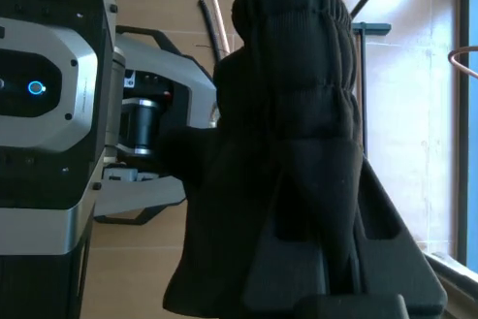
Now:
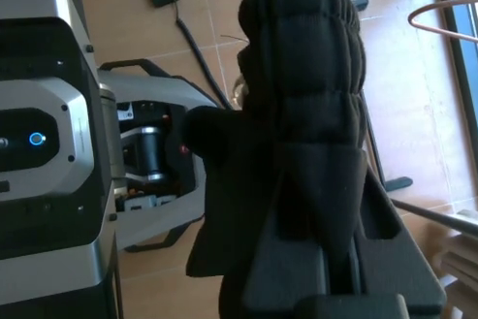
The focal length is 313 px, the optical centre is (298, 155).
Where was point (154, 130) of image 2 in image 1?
[152, 104]
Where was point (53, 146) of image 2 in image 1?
[52, 100]
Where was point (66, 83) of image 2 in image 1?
[81, 38]
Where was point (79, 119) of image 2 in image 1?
[87, 79]
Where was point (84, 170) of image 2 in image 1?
[79, 131]
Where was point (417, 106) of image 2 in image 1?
[415, 140]
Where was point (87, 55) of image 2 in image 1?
[110, 15]
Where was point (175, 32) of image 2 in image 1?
[196, 12]
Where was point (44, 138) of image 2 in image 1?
[43, 88]
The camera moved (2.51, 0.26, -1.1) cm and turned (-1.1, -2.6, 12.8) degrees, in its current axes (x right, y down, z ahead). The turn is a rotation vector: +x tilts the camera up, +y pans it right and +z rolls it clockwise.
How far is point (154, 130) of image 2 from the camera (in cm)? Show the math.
Same point in image 1: (152, 104)
Lens distortion: small
Without the rotation = (152, 104) rotated by (1.1, 2.6, -12.8) degrees = (160, 130)
Shift in x = 160 − 154 = 6 px, too small to triangulate
Depth ≈ 100.4 cm
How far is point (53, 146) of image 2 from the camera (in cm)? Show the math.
Same point in image 1: (52, 100)
Lens distortion: small
Without the rotation = (52, 100) rotated by (1.1, 2.6, -12.8) degrees = (67, 148)
Shift in x = 67 − 53 = 14 px
Pixels from centre = 67 − 298 = -231 px
Depth = (focal length × move right − pixels from centre × move ahead) / shift = (313 × 2.51 − (-231) × (-1.1)) / 14 = (785.63 − 254.1) / 14 = 531.53 / 14 = 38.0 cm
